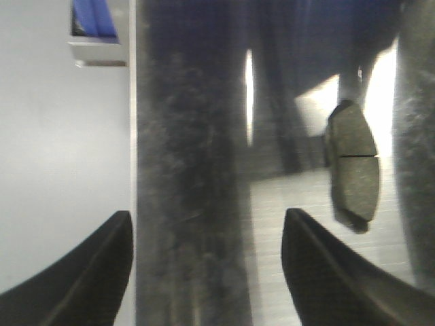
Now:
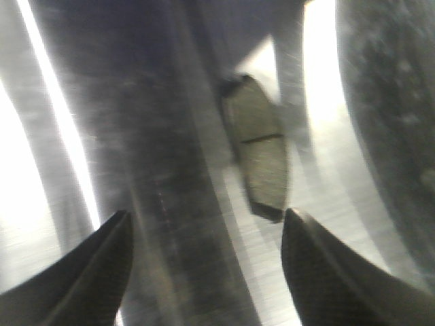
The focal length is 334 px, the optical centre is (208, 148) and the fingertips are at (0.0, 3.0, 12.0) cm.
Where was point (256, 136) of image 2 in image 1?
[354, 154]
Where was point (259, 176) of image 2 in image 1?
[352, 187]
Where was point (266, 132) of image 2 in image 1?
[364, 152]
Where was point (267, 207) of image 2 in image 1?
[355, 217]
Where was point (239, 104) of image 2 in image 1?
[343, 124]
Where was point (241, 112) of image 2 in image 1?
[344, 131]
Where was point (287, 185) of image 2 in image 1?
[377, 201]
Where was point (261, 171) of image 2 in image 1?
[354, 184]
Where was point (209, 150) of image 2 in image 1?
[306, 157]
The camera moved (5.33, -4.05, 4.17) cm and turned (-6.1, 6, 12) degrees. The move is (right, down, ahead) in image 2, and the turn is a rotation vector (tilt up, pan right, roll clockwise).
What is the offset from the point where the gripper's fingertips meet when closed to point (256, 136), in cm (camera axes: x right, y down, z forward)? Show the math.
In image 1: (354, 154)
Lens distortion: small
With the camera's turn undone = (354, 154) rotated by (6.1, -6, -12) degrees = (310, 93)
Disparity in x = 310 − 256 = 54 px
Pixels from centre = 310 − 208 = 102 px
Depth = (focal length × move right − pixels from centre × move ahead) / disparity = (334 × 5.33 − 102 × 4.17) / 54 = (1780.22 − 425.34) / 54 = 1354.88 / 54 = 25.1 cm
Right of the camera = (x − centre x) × depth / focal length = (256 − 208) × 25.1 / 334 = 3.6 cm
Down from the camera = (y − centre y) × depth / focal length = (136 − 148) × 25.1 / 334 = -0.9 cm
Offset = (right, down, depth) − fingertips = (3.6, -0.9, 25.1) − (0.0, 3.0, 12.0) = (3.6, -3.9, 13.1) cm
Would closing now pinch that exact spot? no
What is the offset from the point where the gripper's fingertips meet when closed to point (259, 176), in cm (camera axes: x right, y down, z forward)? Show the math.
In image 1: (352, 187)
Lens distortion: small
With the camera's turn undone = (352, 187) rotated by (6.1, -6, -12) degrees = (313, 125)
Disparity in x = 313 − 259 = 54 px
Pixels from centre = 313 − 208 = 105 px
Depth = (focal length × move right − pixels from centre × move ahead) / disparity = (334 × 5.33 − 105 × 4.17) / 54 = (1780.22 − 437.85) / 54 = 1342.37 / 54 = 24.9 cm
Right of the camera = (x − centre x) × depth / focal length = (259 − 208) × 24.9 / 334 = 3.8 cm
Down from the camera = (y − centre y) × depth / focal length = (176 − 148) × 24.9 / 334 = 2.1 cm
Offset = (right, down, depth) − fingertips = (3.8, 2.1, 24.9) − (0.0, 3.0, 12.0) = (3.8, -0.9, 12.9) cm
Would closing now pinch that exact spot? no
